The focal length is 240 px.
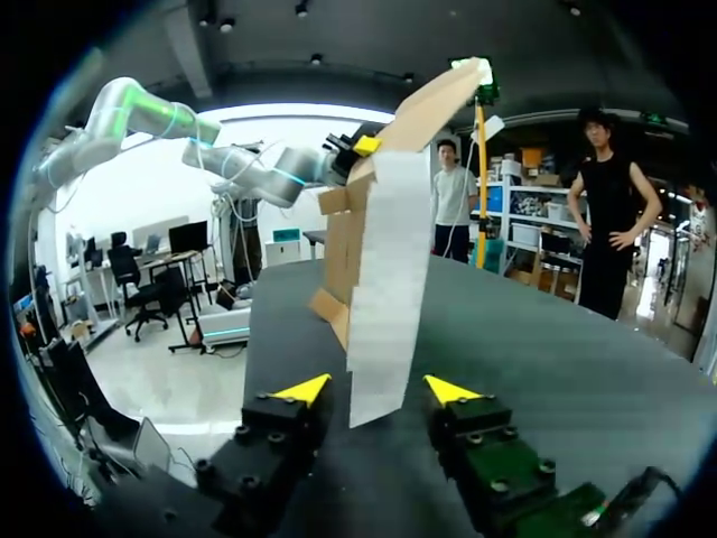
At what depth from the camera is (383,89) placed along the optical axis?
265.6 cm

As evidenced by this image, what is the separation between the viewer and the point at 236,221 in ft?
5.32

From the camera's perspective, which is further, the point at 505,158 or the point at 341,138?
the point at 505,158

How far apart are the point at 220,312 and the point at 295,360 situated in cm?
156.9

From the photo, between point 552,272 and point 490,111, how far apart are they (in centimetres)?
248.2

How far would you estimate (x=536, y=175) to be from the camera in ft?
6.70

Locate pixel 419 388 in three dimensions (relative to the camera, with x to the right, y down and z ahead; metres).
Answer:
(0.046, 0.102, 0.222)

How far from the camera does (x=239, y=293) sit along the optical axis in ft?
5.49

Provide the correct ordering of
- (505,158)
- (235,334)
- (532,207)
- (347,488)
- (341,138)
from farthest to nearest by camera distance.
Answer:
(505,158) → (532,207) → (235,334) → (341,138) → (347,488)

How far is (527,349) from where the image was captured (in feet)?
0.92

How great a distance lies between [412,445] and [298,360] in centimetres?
16.9

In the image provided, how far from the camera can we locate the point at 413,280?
0.13m

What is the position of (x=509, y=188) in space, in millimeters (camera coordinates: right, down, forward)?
(1707, -1263, 2444)

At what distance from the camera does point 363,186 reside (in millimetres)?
269

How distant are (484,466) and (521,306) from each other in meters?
0.47

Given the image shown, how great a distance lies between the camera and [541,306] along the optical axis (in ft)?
1.42

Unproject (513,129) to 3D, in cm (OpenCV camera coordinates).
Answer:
(215.5, -246.6, 255.2)

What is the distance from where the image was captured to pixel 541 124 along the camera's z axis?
6.758 ft

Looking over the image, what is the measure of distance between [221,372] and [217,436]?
1.897 feet

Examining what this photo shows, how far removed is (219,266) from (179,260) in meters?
0.61

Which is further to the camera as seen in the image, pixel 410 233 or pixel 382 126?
pixel 382 126

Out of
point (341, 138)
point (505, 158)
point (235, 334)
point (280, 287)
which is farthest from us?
point (505, 158)

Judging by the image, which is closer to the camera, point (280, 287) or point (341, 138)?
point (341, 138)
